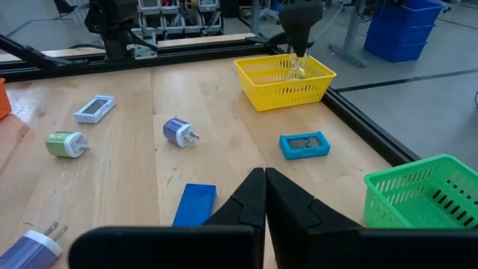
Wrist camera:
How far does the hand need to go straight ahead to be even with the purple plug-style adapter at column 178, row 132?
21.5 centimeters more.
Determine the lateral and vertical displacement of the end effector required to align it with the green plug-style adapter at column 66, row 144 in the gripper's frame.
Move 23.8 centimeters to the left and 6.5 centimeters down.
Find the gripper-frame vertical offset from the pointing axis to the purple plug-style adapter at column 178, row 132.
It's 5.7 centimeters down.
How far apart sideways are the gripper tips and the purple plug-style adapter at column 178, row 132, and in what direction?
Just about 9.6 centimeters to the left.
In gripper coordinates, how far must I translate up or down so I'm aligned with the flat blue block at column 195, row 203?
The gripper's vertical error to the flat blue block at column 195, row 203, expressed in its own frame, is 10.1 centimeters down.
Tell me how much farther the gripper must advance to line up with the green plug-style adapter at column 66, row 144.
Around 19.1 centimeters forward.
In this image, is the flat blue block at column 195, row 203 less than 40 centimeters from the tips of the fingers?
yes
